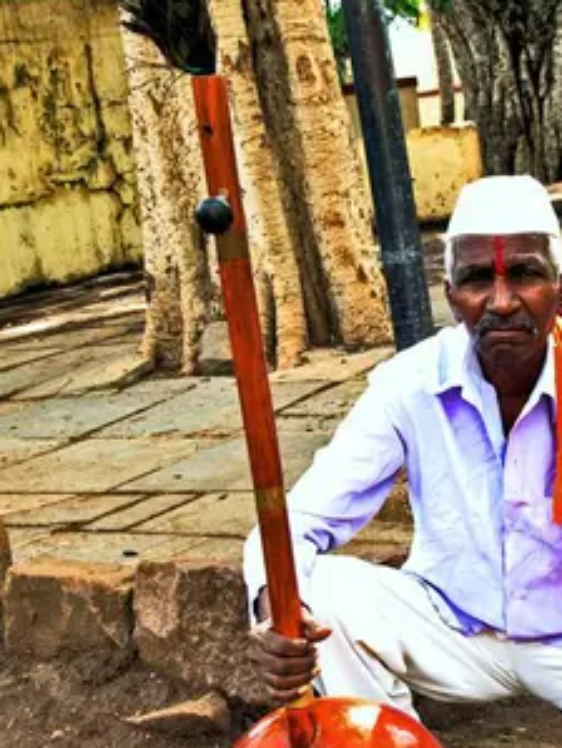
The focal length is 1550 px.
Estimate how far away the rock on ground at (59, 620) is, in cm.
385.2
